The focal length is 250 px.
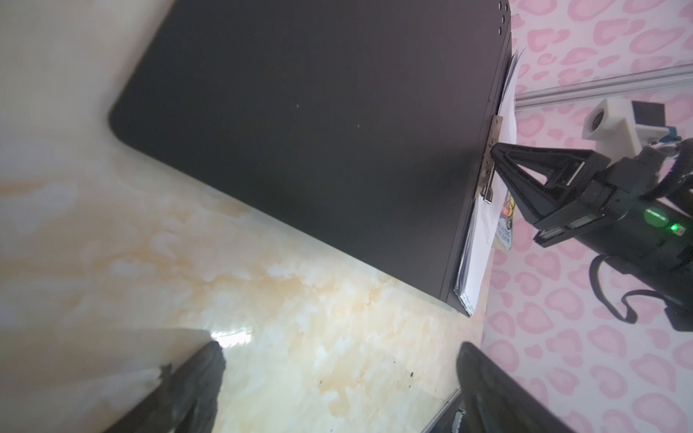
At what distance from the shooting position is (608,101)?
0.252 m

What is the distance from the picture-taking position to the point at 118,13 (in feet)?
0.216

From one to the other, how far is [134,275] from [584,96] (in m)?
0.981

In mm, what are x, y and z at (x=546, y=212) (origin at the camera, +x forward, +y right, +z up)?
(234, 183, 3)

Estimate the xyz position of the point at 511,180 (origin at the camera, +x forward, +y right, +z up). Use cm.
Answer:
(25.4, 16.5, 3.4)

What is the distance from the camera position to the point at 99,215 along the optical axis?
66 mm

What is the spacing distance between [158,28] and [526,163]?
0.304 metres

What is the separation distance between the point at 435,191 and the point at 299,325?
0.155 meters

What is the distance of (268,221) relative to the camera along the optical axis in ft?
0.357

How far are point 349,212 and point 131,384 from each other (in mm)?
111

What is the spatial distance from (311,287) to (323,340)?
0.036 meters

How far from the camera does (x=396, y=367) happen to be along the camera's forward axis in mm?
236

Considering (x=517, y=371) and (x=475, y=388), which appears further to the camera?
(x=517, y=371)

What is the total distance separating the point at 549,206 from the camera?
22.9 cm

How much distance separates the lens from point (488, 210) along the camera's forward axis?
1.069 ft

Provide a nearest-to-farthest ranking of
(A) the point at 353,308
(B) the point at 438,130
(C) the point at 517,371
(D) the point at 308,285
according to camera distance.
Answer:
(D) the point at 308,285, (A) the point at 353,308, (B) the point at 438,130, (C) the point at 517,371

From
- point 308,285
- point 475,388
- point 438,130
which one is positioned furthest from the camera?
point 438,130

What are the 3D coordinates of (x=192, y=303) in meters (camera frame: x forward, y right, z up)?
(0.088, -0.056, -0.030)

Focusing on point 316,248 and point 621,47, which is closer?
point 316,248

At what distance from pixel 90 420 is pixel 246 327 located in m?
0.049

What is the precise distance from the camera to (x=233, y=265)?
0.322 feet

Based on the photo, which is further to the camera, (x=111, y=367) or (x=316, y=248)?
(x=316, y=248)

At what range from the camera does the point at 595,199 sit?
7.77 inches
